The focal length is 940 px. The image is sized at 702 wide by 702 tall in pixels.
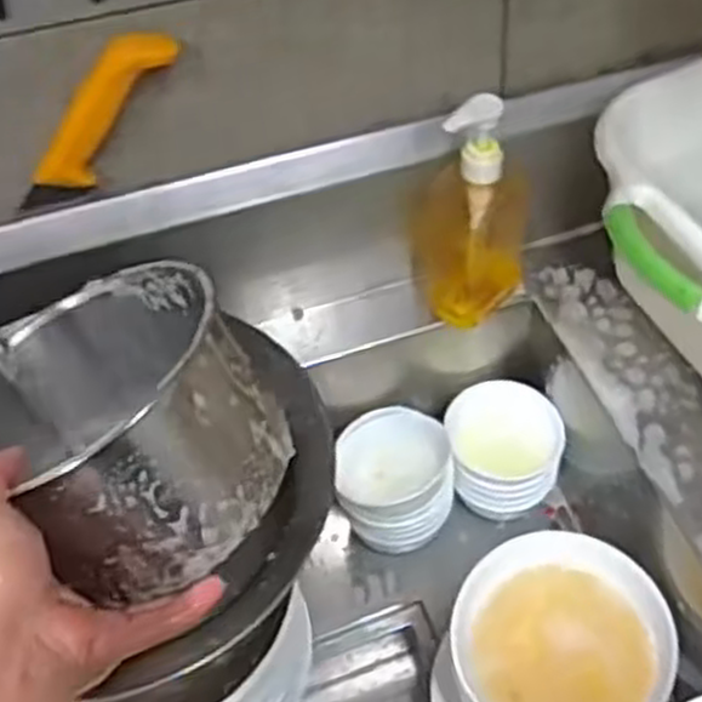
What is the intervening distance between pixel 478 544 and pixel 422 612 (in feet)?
0.289

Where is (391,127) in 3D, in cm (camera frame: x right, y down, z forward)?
(3.2, -18.2, 75.6)

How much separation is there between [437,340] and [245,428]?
1.145ft

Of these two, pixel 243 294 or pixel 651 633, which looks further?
pixel 243 294

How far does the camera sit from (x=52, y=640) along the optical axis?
1.486 feet

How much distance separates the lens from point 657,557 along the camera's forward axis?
77.0 cm

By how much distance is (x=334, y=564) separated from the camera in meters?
0.957

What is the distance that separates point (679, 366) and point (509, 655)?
27.7 cm

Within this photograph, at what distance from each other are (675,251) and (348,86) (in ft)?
0.905

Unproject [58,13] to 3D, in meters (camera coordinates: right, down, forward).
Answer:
(-0.189, -0.219, 0.612)

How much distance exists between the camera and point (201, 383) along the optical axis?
1.761ft

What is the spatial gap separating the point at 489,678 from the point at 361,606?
175 millimetres

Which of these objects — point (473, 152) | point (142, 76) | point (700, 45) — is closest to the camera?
point (142, 76)

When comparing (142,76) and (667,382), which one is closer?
(142,76)

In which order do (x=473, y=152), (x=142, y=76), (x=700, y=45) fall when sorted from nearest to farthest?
(x=142, y=76) < (x=473, y=152) < (x=700, y=45)

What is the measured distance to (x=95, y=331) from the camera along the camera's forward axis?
686 mm

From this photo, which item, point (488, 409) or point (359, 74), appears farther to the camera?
point (488, 409)

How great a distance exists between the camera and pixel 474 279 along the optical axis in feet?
2.667

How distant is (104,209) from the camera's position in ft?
2.536

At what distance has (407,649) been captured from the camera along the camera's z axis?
0.943m

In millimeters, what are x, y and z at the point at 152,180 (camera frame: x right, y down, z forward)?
(-153, -132, 729)

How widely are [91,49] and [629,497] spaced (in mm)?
550

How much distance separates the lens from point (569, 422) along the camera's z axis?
0.872 metres
